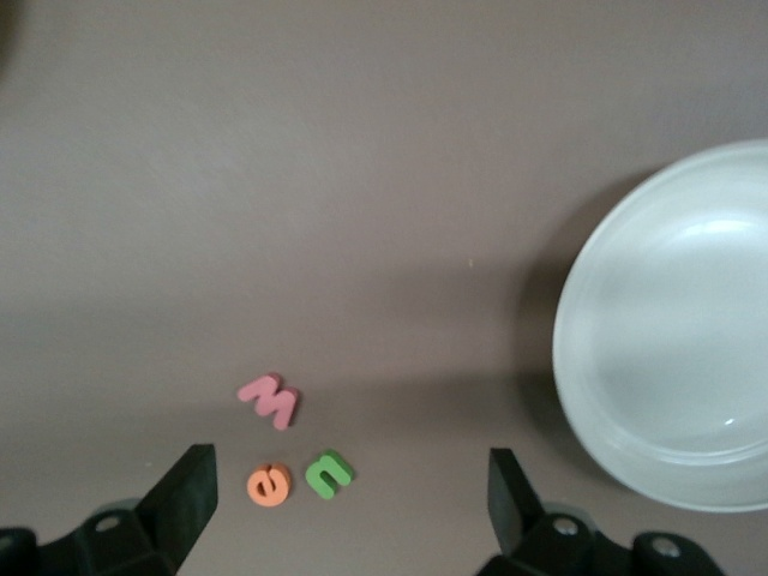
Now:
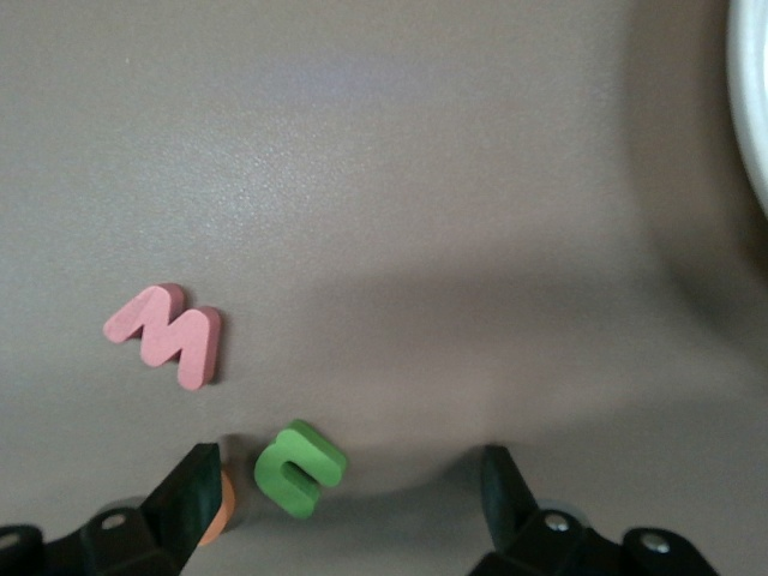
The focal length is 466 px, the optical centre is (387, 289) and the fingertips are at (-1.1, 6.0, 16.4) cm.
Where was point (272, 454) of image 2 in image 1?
[316, 466]
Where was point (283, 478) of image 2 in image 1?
[320, 478]
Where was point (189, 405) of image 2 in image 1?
[275, 436]
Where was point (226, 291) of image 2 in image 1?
[303, 381]
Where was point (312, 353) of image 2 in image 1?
[344, 418]
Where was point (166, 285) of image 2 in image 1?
[273, 375]
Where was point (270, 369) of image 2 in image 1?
[321, 423]
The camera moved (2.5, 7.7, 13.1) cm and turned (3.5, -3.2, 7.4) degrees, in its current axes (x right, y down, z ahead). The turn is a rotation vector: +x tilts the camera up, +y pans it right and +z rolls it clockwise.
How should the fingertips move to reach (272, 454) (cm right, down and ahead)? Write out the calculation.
Same point in image 1: (316, 466)
Lens distortion: small
Without the rotation = (316, 466) rotated by (-3.5, 3.2, -7.4) degrees = (367, 504)
Shift in x = 367 - 272 = 95 px
Pixels from centre = 367 - 387 = -20 px
Depth = (focal length × move right - pixels from centre × move ahead) / shift = (466 × 2.5 - (-20) × 13.1) / 95 = (1165 - (-262)) / 95 = 1427 / 95 = 15.0 cm
Right of the camera = (x - centre x) × depth / focal length = (272 - 387) × 15.0 / 466 = -3.7 cm
Down from the camera = (y - centre y) × depth / focal length = (454 - 289) × 15.0 / 466 = 5.3 cm
From the fingertips = (right, down, depth) - fingertips = (-3.7, 5.3, 15.0) - (-1.1, 6.0, 16.4) = (-2.6, -0.7, -1.4) cm
If I closed now, would that point be between the fingertips? maybe
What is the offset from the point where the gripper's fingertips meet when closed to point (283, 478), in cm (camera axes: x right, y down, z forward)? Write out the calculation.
Same point in image 1: (320, 478)
Lens distortion: small
Without the rotation = (320, 478) rotated by (-3.5, 3.2, -7.4) degrees = (372, 517)
Shift in x = 372 - 283 = 89 px
Pixels from centre = 372 - 387 = -15 px
Depth = (focal length × move right - pixels from centre × move ahead) / shift = (466 × 2.5 - (-15) × 13.1) / 89 = (1165 - (-196.5)) / 89 = 1361.5 / 89 = 15.3 cm
Right of the camera = (x - centre x) × depth / focal length = (283 - 387) × 15.3 / 466 = -3.4 cm
Down from the camera = (y - centre y) × depth / focal length = (478 - 289) × 15.3 / 466 = 6.2 cm
From the fingertips = (right, down, depth) - fingertips = (-3.4, 6.2, 15.3) - (-1.1, 6.0, 16.4) = (-2.3, 0.2, -1.1) cm
If I closed now, would that point be between the fingertips? maybe
